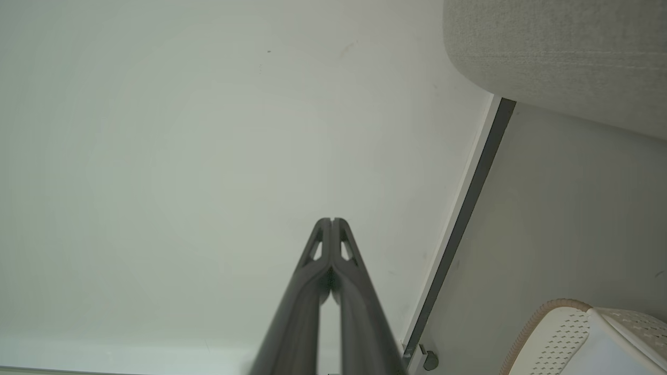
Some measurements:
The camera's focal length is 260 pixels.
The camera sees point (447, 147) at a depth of 679 mm.
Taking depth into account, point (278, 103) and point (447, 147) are 431 mm apart.
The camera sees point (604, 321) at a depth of 273 mm.
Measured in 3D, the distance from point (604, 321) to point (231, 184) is 729 mm.
